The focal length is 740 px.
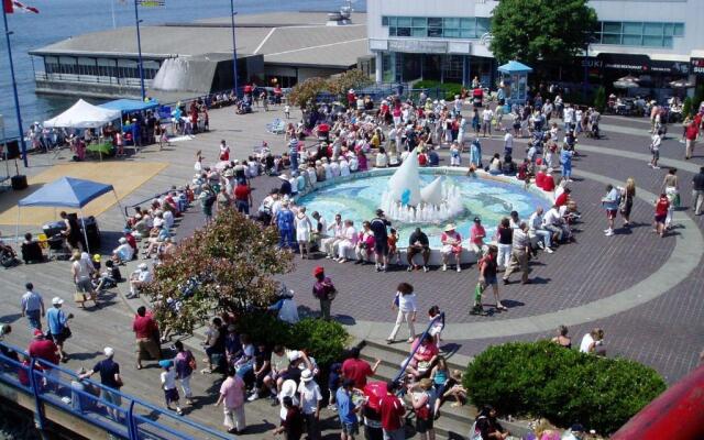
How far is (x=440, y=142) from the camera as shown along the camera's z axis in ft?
114

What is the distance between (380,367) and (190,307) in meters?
4.00

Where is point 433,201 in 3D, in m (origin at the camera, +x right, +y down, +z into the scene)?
(2.73, -0.60, 24.52)

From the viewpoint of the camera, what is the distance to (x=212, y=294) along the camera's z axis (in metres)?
15.1

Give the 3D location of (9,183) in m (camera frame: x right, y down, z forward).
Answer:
(-14.61, -1.57, 31.41)

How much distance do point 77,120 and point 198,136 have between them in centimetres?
733

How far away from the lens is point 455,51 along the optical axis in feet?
162

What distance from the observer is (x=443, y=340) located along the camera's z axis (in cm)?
1566

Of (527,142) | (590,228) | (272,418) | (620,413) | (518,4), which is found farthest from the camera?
(518,4)

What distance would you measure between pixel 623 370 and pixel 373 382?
4615 millimetres

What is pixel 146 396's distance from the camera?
1462 cm

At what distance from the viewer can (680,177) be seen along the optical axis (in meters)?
27.7

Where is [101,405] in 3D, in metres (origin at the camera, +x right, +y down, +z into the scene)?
(-4.50, 3.33, 13.25)

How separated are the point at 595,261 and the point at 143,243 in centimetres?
1357

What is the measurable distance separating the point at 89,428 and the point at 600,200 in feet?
60.6

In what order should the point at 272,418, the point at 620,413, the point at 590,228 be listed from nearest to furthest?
1. the point at 620,413
2. the point at 272,418
3. the point at 590,228

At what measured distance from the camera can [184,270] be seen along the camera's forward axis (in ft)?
49.1

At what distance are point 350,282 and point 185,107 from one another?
29.4 metres

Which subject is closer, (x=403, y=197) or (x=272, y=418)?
(x=272, y=418)

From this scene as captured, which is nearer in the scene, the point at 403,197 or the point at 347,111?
the point at 403,197

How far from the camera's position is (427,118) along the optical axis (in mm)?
38188

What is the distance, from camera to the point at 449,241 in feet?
65.1
